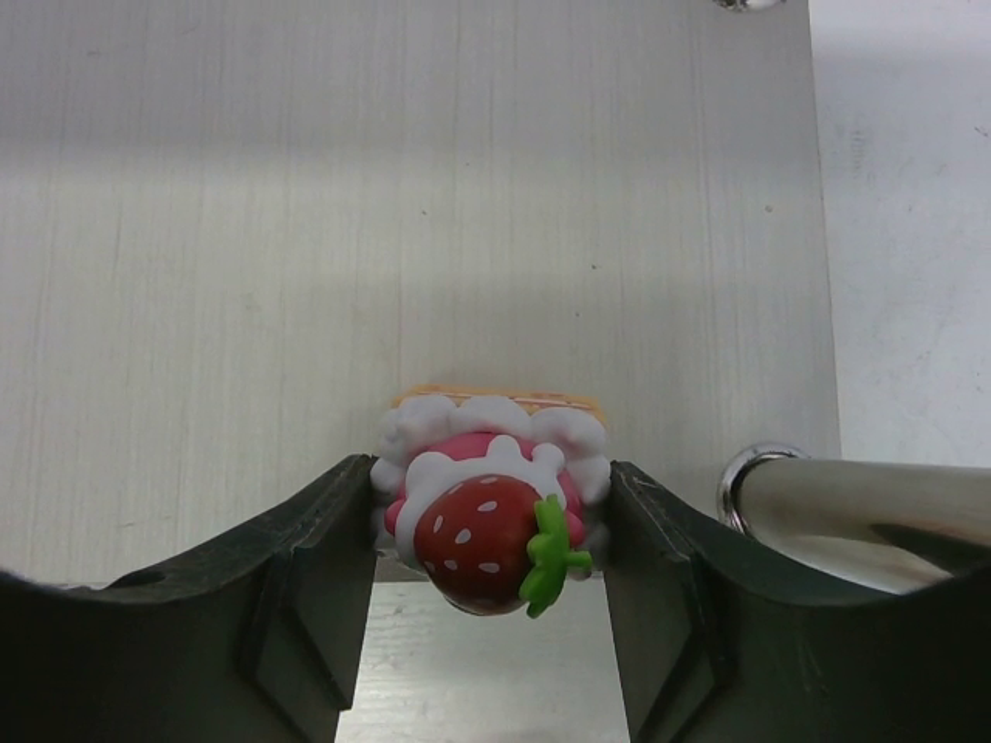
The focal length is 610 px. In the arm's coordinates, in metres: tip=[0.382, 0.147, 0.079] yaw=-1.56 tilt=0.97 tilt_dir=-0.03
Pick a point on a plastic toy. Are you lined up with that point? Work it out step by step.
Plastic toy: at (483, 503)
Where the gripper would land if it went straight down: (480, 446)
Error right in the picture ≈ -0.001 m
Error up in the picture ≈ -0.009 m
Picture right, in the arm's axes = (cos(yaw), sin(yaw)) = (cos(-1.56), sin(-1.56)) = (0.011, -1.000)
Picture up, in the arm's axes = (-sin(yaw), cos(yaw)) = (1.000, 0.011)
Move = error right × picture right + error up × picture up = -0.001 × (0.011, -1.000) + (-0.009) × (1.000, 0.011) = (-0.009, 0.001) m
Goal = tip + move = (0.382, 0.147) + (-0.009, 0.001) = (0.373, 0.148) m
Length of the move = √((-0.009)² + 0.001²) = 0.009 m
Lined up (within 0.02 m)? 0.009 < 0.02, so yes
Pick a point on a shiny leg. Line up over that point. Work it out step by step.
Shiny leg: at (867, 511)
Where the gripper would land if it went straight down: (480, 446)
Error right in the picture ≈ 0.070 m
Error up in the picture ≈ -0.012 m
Picture right, in the arm's axes = (cos(yaw), sin(yaw)) = (cos(-1.56), sin(-1.56)) = (0.011, -1.000)
Picture up, in the arm's axes = (-sin(yaw), cos(yaw)) = (1.000, 0.011)
Move = error right × picture right + error up × picture up = 0.070 × (0.011, -1.000) + (-0.012) × (1.000, 0.011) = (-0.011, -0.070) m
Goal = tip + move = (0.382, 0.147) + (-0.011, -0.070) = (0.371, 0.077) m
Length of the move = √((-0.011)² + (-0.070)²) = 0.071 m
Lined up already (within 0.02 m)? 0.071 ≥ 0.02, so no
